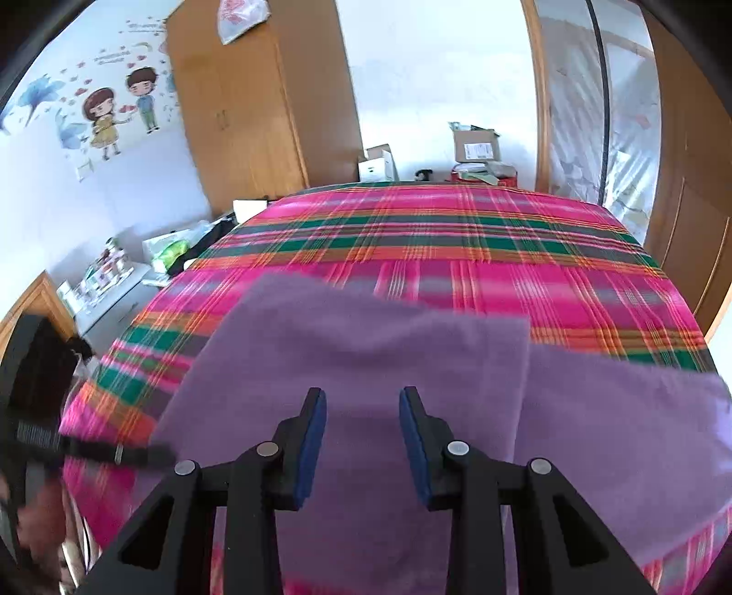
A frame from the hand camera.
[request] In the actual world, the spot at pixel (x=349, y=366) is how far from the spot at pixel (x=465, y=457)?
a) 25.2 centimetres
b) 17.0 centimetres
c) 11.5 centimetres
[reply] c
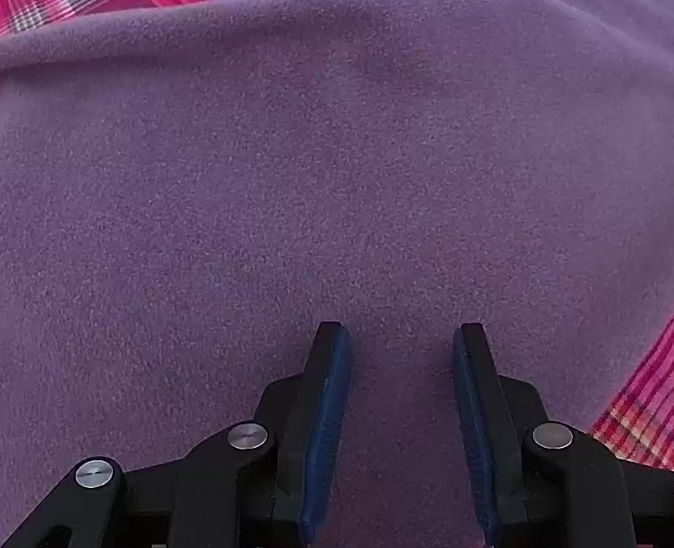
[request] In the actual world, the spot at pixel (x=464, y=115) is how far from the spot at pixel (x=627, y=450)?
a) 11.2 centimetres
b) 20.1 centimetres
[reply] a
